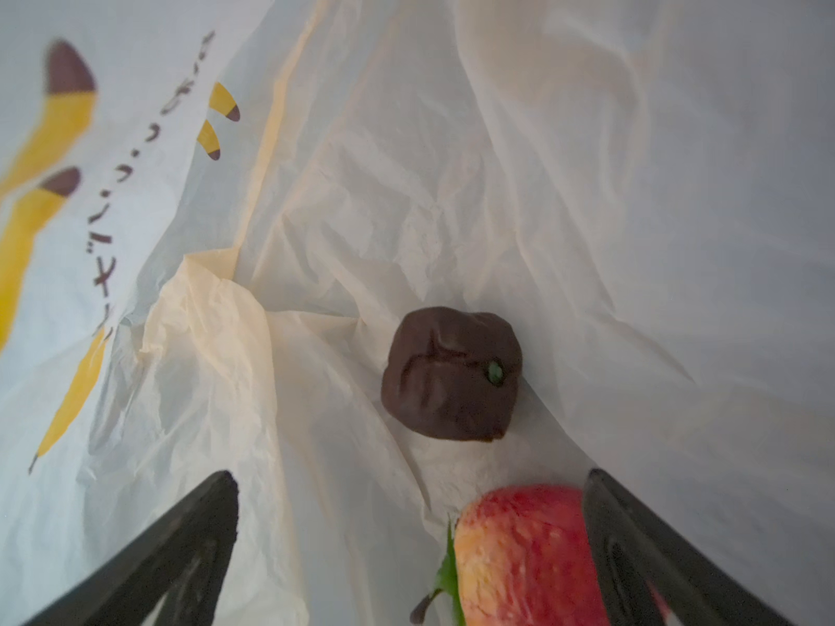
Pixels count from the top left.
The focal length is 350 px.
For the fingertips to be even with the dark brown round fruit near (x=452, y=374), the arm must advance 53 mm.
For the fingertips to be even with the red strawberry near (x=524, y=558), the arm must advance 6 mm.
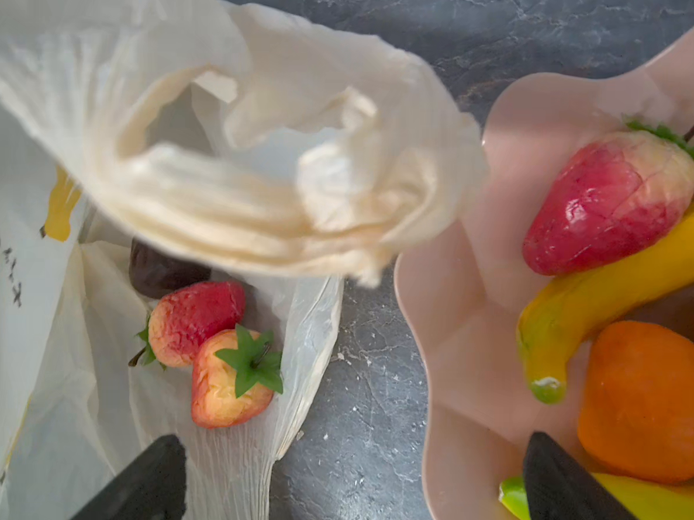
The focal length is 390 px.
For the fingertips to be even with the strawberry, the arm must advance 94 mm.
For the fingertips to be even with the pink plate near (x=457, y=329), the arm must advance 100 mm.
